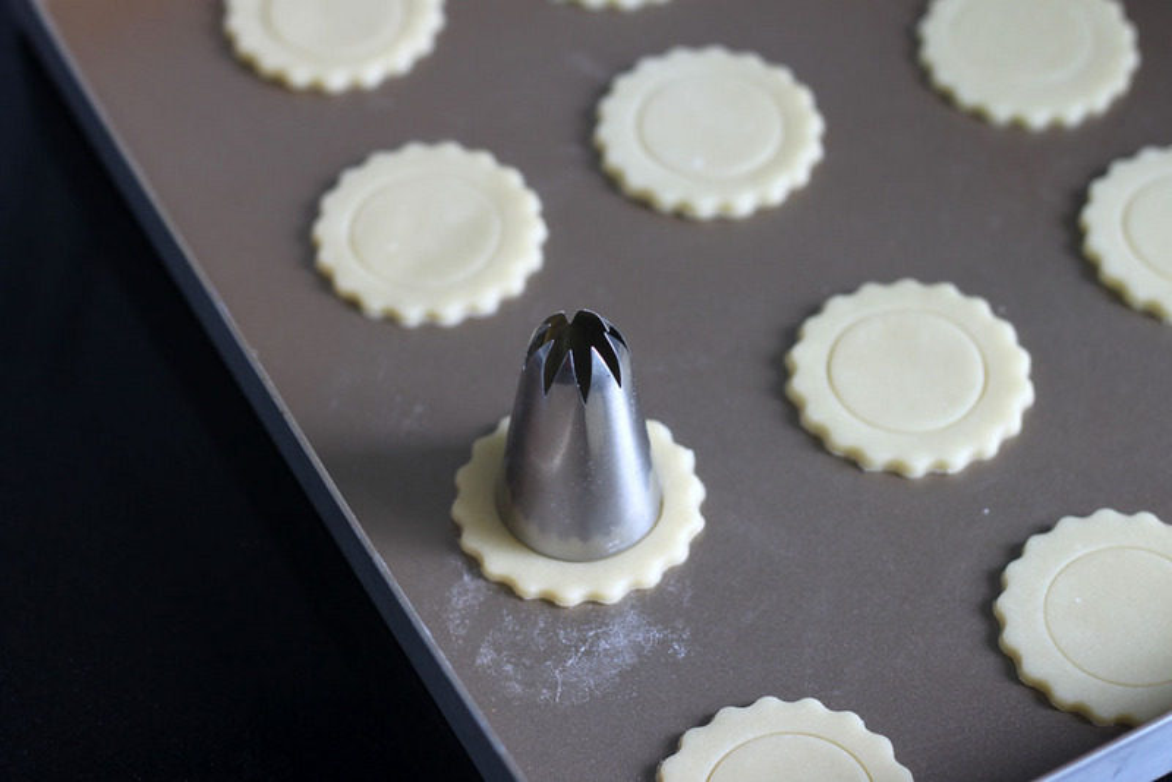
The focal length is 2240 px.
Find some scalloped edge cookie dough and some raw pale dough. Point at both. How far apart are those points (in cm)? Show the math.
Scalloped edge cookie dough: at (909, 377), depth ≈ 39.6 cm
Raw pale dough: at (577, 574), depth ≈ 37.1 cm
Gap in the image plane ≈ 6.7 cm
Depth gap = 39.6 - 37.1 = 2.5 cm
Total distance = sqrt(gap in the image plane^2 + depth gap^2) = sqrt(6.7^2 + 2.5^2) = 7.2 cm
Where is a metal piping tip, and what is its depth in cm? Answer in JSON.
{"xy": [579, 447], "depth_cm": 35.9}
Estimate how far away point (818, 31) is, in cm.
46.7
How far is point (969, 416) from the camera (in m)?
0.392
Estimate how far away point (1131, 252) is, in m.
0.418
